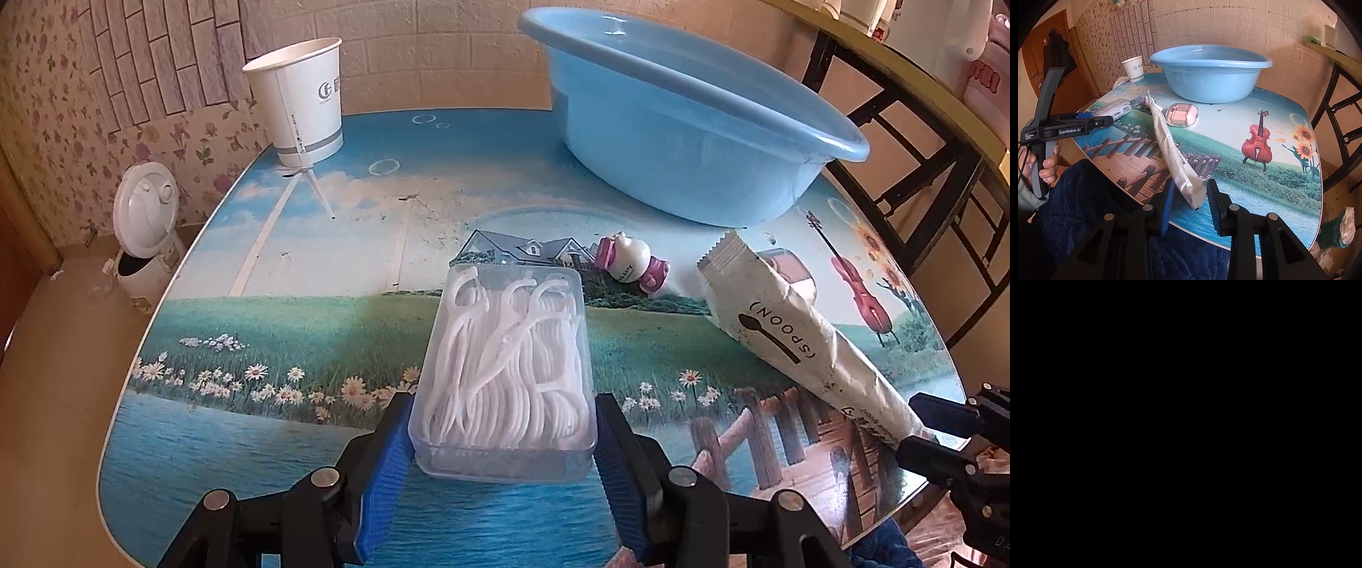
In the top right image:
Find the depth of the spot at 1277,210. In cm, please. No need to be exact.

11 cm

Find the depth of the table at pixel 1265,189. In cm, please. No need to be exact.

13 cm

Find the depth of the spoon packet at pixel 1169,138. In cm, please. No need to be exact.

15 cm

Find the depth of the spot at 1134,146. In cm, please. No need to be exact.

19 cm

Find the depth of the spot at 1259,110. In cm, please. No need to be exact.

23 cm

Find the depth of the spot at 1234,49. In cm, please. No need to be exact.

28 cm

